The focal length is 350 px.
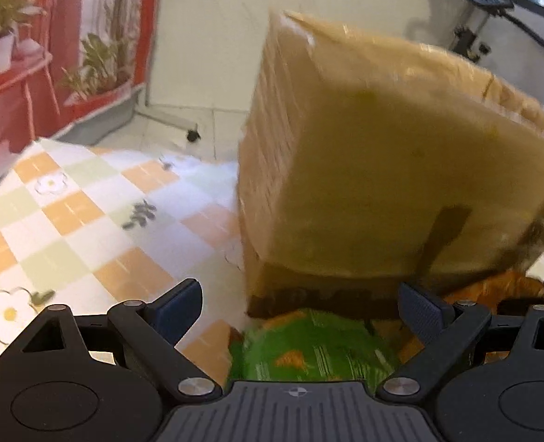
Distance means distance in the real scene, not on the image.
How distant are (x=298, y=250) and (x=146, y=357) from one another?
0.155 meters

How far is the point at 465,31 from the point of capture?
3.653 ft

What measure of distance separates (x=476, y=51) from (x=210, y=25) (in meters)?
1.121

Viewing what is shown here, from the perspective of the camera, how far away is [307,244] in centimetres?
21.6

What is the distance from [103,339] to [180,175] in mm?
313

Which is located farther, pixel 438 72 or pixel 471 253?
pixel 438 72

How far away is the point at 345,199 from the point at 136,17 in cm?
117.5

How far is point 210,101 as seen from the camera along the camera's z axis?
1569 millimetres

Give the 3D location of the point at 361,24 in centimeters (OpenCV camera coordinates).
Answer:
(40.4, -91.3, 139.5)

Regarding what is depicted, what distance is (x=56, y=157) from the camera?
0.361m

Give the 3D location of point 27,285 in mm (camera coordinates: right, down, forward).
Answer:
(-204, 55, 234)

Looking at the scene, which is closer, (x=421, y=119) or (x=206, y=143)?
(x=421, y=119)

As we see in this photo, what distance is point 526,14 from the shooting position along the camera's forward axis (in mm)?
1011

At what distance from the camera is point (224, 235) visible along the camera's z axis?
0.330m

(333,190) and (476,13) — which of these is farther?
(476,13)

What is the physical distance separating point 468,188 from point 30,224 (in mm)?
370

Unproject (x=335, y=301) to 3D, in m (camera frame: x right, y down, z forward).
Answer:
(0.047, 0.061, 0.256)

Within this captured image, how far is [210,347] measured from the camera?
0.243 metres

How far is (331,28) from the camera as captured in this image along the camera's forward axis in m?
0.297

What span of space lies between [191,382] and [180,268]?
0.236 meters

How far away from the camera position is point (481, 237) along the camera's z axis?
22.7 centimetres

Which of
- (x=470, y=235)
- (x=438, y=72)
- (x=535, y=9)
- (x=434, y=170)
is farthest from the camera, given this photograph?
(x=535, y=9)

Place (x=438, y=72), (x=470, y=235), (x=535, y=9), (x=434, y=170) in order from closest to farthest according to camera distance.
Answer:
(x=434, y=170) → (x=470, y=235) → (x=438, y=72) → (x=535, y=9)
